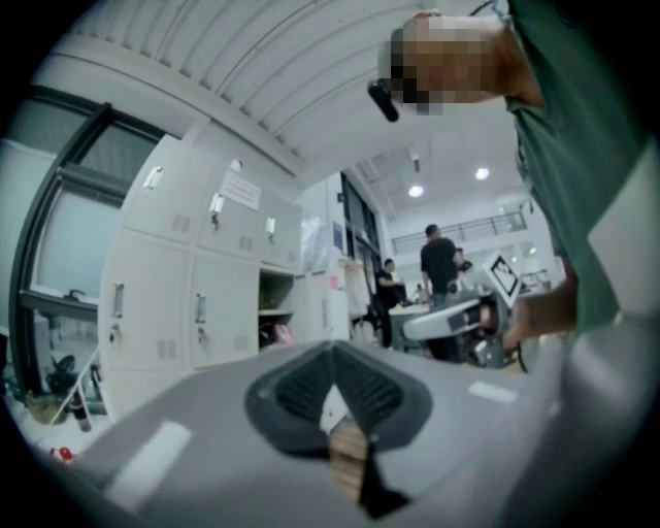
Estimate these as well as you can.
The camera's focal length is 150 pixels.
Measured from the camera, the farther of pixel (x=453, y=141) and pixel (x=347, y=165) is pixel (x=453, y=141).
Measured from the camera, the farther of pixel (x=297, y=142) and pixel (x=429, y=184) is pixel (x=429, y=184).
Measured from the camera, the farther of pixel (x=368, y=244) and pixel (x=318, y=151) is pixel (x=368, y=244).
